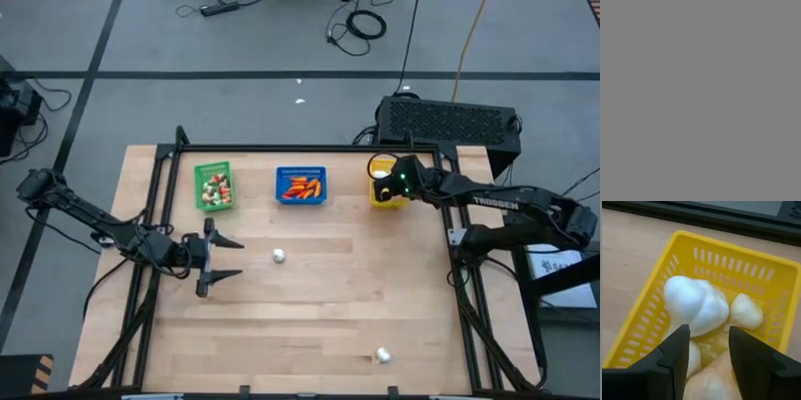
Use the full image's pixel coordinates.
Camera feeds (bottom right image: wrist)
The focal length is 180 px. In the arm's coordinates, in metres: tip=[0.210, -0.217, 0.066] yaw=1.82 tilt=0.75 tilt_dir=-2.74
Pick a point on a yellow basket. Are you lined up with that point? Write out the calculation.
Yellow basket: at (776, 273)
Where the gripper would land, going straight down: (714, 347)
Error right in the image ~ 0.055 m
Error up in the image ~ 0.053 m
Image right, in the arm's axes = (cos(yaw), sin(yaw)) = (cos(1.82), sin(1.82)) = (-0.247, 0.969)
Image up, in the arm's axes = (-sin(yaw), cos(yaw)) = (-0.969, -0.247)
Move = error right * image right + error up * image up = 0.055 * (-0.247, 0.969) + 0.053 * (-0.969, -0.247) = (-0.065, 0.040) m
New position = tip + move = (0.210, -0.217) + (-0.065, 0.040) = (0.145, -0.177) m
Distance to move = sqrt((-0.065)**2 + 0.040**2) = 0.076 m
Lined up (within 0.02 m)? 0.076 >= 0.02, so no
